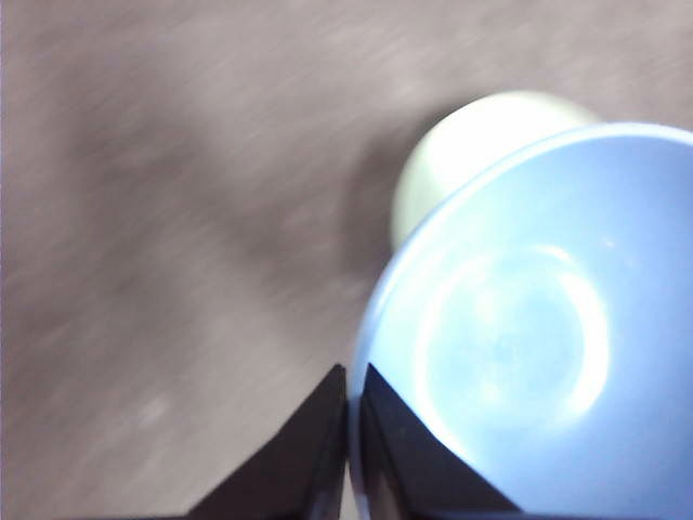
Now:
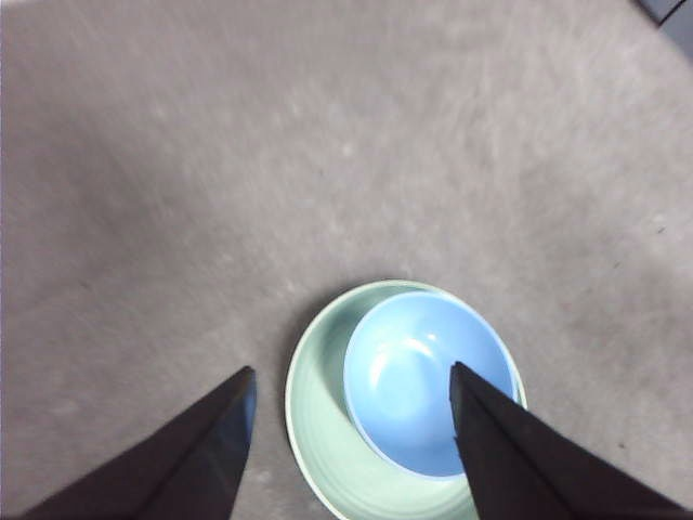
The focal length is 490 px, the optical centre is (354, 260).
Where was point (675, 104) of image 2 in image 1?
out of view
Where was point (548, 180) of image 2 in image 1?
out of view
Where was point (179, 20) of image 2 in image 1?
out of view
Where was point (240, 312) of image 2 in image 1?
[359, 101]
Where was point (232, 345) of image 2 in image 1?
[346, 135]
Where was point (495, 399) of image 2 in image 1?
on the gripper
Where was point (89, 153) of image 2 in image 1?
out of view
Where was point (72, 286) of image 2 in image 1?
[168, 20]
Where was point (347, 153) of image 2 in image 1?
out of view
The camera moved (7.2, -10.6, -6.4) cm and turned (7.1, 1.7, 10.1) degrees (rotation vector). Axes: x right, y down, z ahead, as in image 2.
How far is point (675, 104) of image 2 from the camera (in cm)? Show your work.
Same point in image 1: out of view, so can't triangulate
Estimated depth ≈ 67.8 cm
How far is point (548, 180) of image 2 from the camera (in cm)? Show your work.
Same point in image 1: out of view, so can't triangulate
Estimated depth ≈ 55.7 cm
